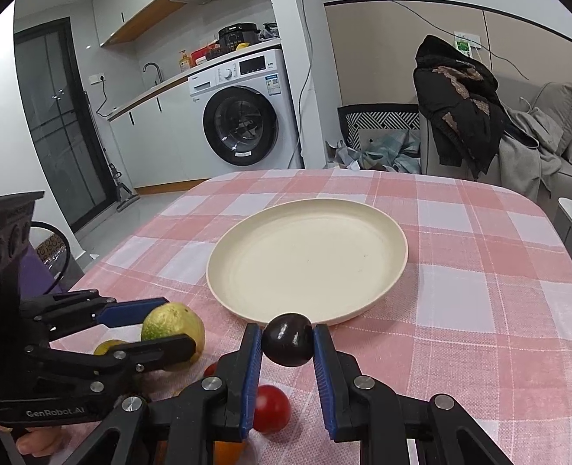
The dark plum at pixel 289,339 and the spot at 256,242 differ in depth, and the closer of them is the dark plum at pixel 289,339.
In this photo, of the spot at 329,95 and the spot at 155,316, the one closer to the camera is the spot at 155,316.
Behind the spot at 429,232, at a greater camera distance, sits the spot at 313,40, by 110.5 cm.
